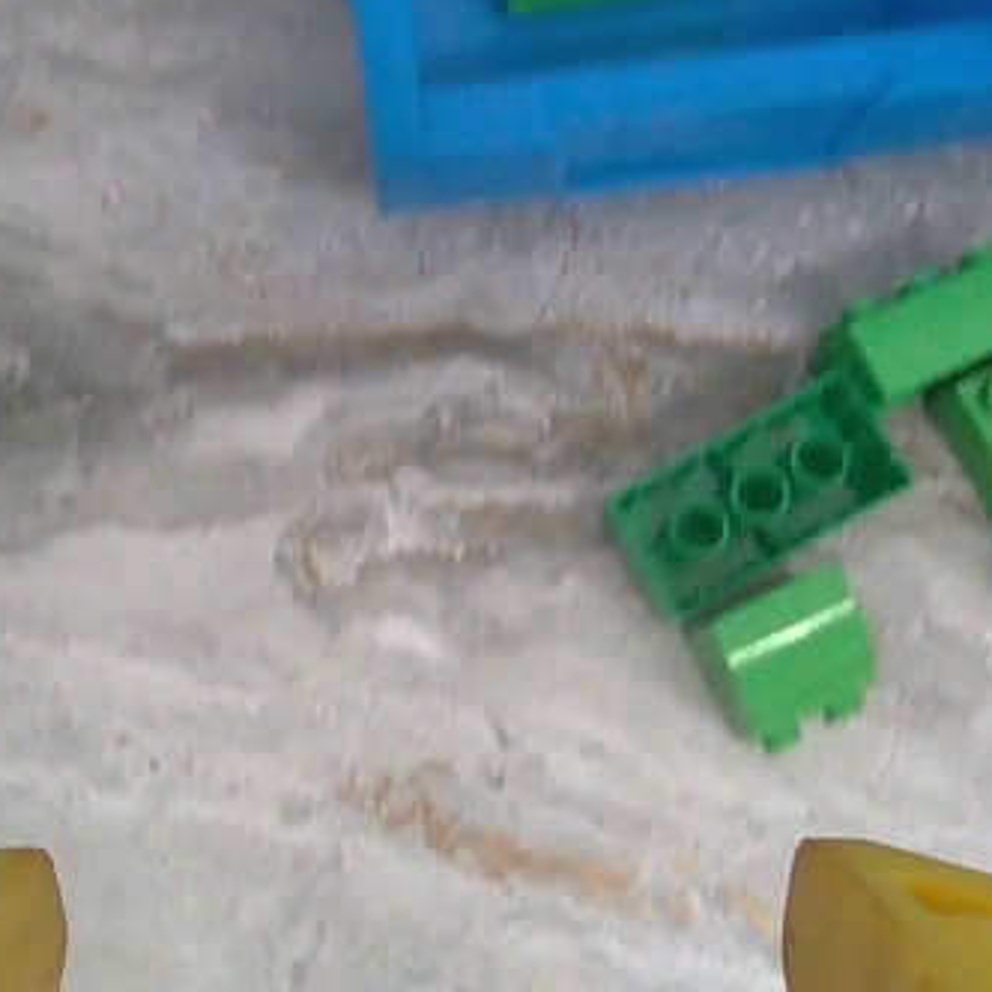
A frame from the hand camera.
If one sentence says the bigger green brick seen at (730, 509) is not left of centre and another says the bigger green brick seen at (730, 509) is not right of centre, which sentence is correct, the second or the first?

the first

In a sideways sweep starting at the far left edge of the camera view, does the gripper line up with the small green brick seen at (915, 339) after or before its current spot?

after

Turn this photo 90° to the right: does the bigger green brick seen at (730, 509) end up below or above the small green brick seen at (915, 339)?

above

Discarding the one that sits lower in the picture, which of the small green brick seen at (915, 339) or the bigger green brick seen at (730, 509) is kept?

the small green brick

